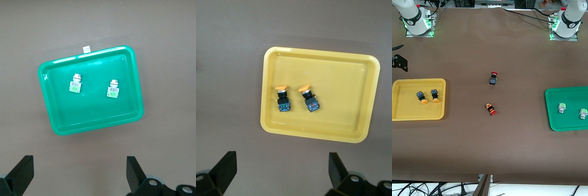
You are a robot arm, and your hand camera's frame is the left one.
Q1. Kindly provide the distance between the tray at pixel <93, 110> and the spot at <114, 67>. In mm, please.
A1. Around 171 mm

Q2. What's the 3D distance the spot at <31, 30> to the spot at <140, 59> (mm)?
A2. Around 387 mm

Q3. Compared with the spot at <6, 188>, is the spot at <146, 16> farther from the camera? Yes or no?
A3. Yes

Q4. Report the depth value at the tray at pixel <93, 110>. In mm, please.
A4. Around 581 mm

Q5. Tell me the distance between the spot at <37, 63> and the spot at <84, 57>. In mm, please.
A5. Around 170 mm

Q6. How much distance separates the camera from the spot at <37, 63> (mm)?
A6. Around 546 mm

